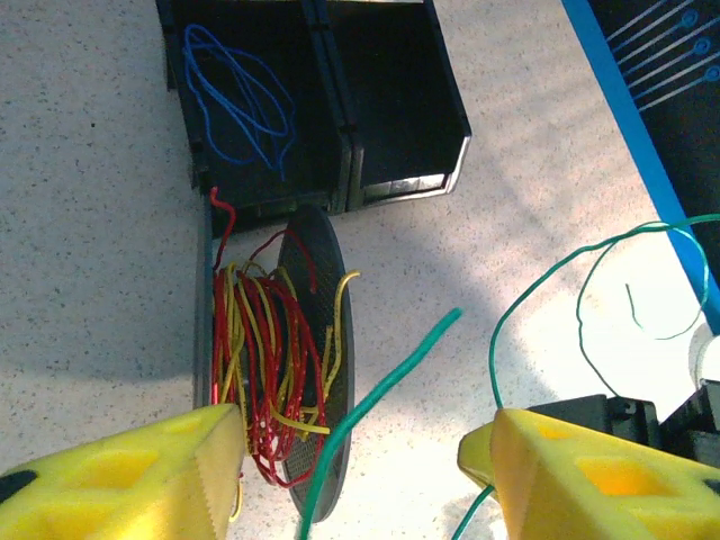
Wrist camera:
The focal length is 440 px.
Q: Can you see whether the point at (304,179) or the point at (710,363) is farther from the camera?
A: The point at (710,363)
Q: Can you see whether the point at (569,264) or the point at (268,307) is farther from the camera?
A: The point at (569,264)
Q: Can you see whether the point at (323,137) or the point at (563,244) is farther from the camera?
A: The point at (563,244)
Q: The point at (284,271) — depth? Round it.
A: About 27 cm
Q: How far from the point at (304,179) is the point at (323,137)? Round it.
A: About 5 cm
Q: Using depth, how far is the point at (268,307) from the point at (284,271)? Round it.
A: About 3 cm
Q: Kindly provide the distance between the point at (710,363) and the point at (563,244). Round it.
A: About 28 cm
